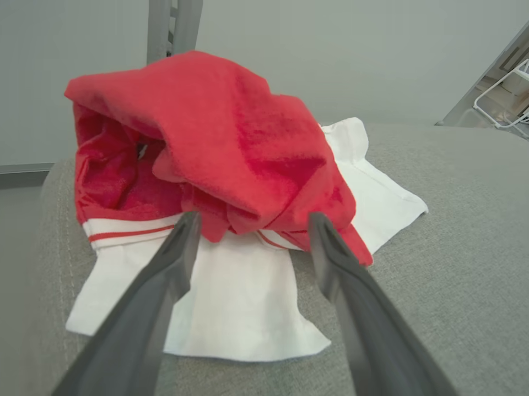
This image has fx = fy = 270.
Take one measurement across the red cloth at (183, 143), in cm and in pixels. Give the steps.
True size ≈ 16.7 cm
Opposite edges: (76, 127), (336, 166)
Size in pixels = √((336 - 76)² + (166 - 127)²) = 263 px
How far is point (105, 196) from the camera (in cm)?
16.5
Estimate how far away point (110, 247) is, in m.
0.150
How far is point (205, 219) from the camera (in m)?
0.157
